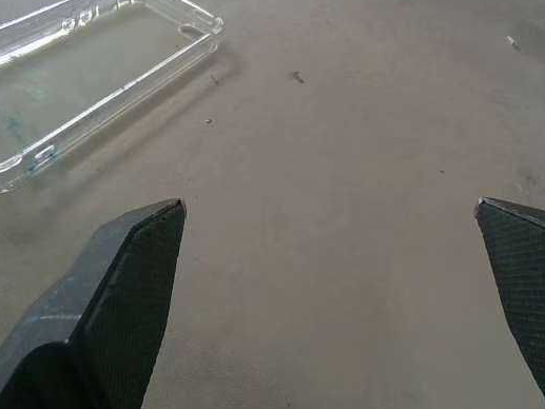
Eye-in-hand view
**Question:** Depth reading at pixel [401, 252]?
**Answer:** 0.14 metres

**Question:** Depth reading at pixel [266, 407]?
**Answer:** 0.11 metres

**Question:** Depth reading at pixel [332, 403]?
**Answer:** 0.11 metres

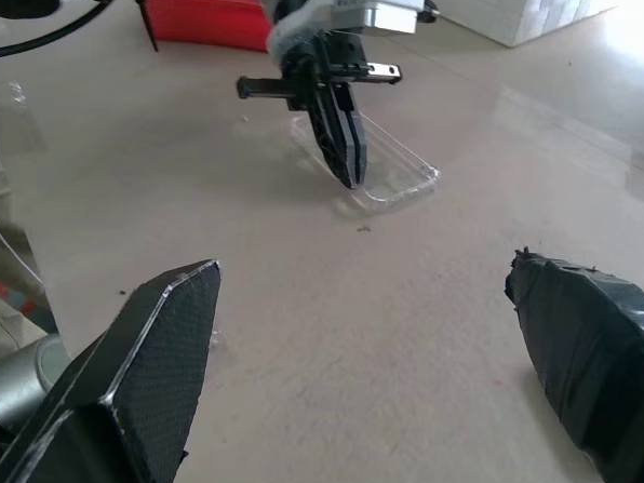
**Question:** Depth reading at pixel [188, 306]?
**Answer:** 0.08 metres

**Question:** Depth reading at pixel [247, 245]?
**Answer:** 0.25 metres

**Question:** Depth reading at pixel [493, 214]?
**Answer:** 0.27 metres

